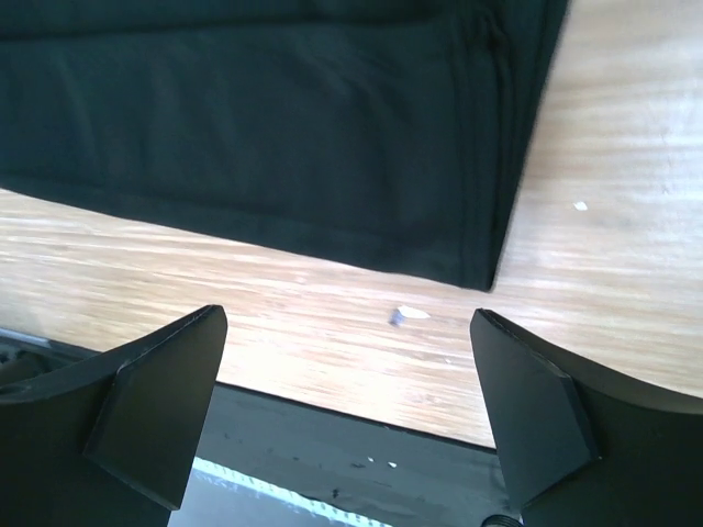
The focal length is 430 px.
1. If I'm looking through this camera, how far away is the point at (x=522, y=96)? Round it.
0.17 m
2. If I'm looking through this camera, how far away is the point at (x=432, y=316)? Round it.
0.24 m
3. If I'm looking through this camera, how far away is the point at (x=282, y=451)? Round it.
0.36 m
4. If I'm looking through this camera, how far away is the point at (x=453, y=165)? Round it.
0.20 m
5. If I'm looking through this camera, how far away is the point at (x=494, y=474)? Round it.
0.27 m
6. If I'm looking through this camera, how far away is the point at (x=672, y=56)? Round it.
0.15 m
